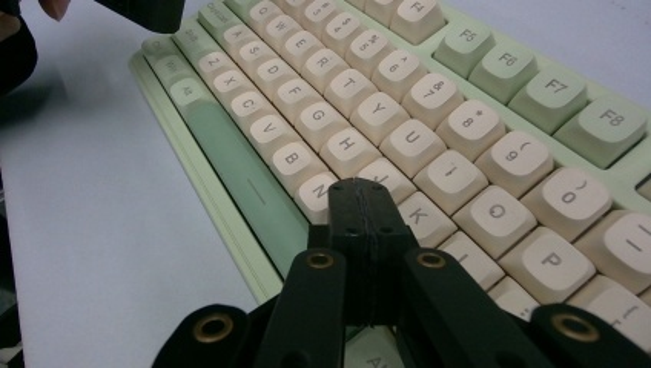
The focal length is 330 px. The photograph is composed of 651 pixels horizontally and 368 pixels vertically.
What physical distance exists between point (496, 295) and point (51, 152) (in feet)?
0.787

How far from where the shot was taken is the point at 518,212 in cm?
10.0

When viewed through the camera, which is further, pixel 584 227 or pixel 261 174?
pixel 261 174

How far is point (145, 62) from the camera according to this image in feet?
0.610

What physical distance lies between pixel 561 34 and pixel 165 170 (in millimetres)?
219

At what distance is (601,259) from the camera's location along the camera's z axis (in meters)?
0.091

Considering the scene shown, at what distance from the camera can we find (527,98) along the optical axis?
11.5 centimetres

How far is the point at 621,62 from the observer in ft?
0.516

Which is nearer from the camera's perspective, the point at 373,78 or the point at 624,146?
the point at 624,146

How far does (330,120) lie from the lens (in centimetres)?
13.2

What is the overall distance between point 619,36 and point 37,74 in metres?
0.363

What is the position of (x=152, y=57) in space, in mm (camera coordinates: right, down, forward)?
(-94, -69, 180)

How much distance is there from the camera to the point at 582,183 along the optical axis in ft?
0.317

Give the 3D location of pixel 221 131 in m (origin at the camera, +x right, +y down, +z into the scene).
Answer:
(-0.044, -0.023, 0.143)

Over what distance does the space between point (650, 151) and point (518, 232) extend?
0.052 metres

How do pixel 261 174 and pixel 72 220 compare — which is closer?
pixel 261 174

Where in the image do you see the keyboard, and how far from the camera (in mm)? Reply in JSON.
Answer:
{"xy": [398, 121], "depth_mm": 126}

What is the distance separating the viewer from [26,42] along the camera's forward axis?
0.201 m
